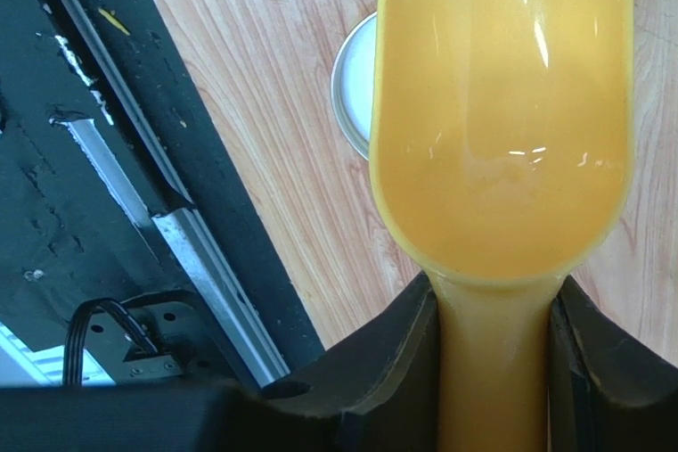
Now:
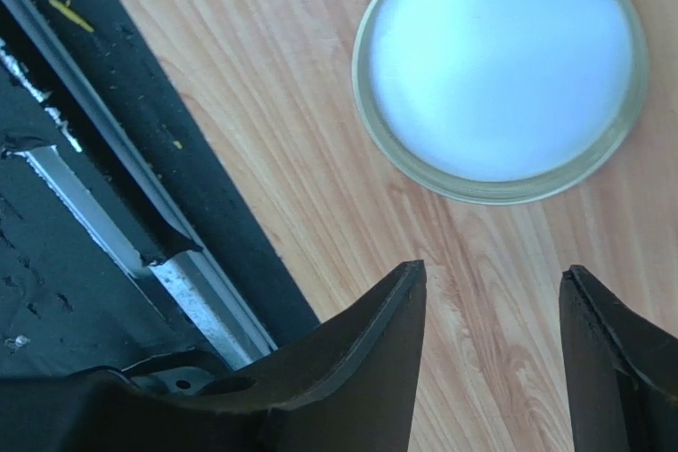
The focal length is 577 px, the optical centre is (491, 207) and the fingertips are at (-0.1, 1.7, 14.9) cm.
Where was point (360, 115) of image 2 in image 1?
[334, 114]
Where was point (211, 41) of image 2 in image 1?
[226, 51]
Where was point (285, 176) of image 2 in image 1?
[270, 153]
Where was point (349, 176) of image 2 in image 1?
[319, 157]
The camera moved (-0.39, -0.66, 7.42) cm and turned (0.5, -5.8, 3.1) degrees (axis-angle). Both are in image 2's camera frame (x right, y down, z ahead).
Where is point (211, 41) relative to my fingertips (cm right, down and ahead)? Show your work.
In image 1: (226, 51)
Lens distortion: small
Corrected for the turn = (226, 51) rotated by (-0.5, 5.8, -3.1) degrees = (287, 75)
Disparity in x = 287 − 211 = 76 px
Pixels from centre = 287 − 491 = -204 px
Depth = (focal length × move right − pixels from centre × move ahead) ÷ disparity = (577 × (-0.39) − (-204) × 7.42) ÷ 76 = (-225.03 − (-1513.68)) ÷ 76 = 1288.65 ÷ 76 = 17.0 cm
Right of the camera = (x − centre x) × depth ÷ focal length = (211 − 491) × 17.0 ÷ 577 = -8.2 cm
Down from the camera = (y − centre y) × depth ÷ focal length = (41 − 207) × 17.0 ÷ 577 = -4.9 cm
Offset = (right, down, depth) − fingertips = (-8.2, -4.9, 17.0) − (-0.1, 1.7, 14.9) = (-8.1, -6.6, 2.1) cm
Between the fingers? no
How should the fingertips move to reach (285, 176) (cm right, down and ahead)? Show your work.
In image 1: (270, 153)
Lens distortion: small
Corrected for the turn = (270, 153) rotated by (-0.5, 5.8, -3.1) degrees = (332, 170)
Disparity in x = 332 − 285 = 47 px
Pixels from centre = 332 − 491 = -159 px
Depth = (focal length × move right − pixels from centre × move ahead) ÷ disparity = (577 × (-0.39) − (-159) × 7.42) ÷ 47 = (-225.03 − (-1179.78)) ÷ 47 = 954.75 ÷ 47 = 20.3 cm
Right of the camera = (x − centre x) × depth ÷ focal length = (285 − 491) × 20.3 ÷ 577 = -7.2 cm
Down from the camera = (y − centre y) × depth ÷ focal length = (176 − 207) × 20.3 ÷ 577 = -1.1 cm
Offset = (right, down, depth) − fingertips = (-7.2, -1.1, 20.3) − (-0.1, 1.7, 14.9) = (-7.1, -2.8, 5.4) cm
Between the fingers? no
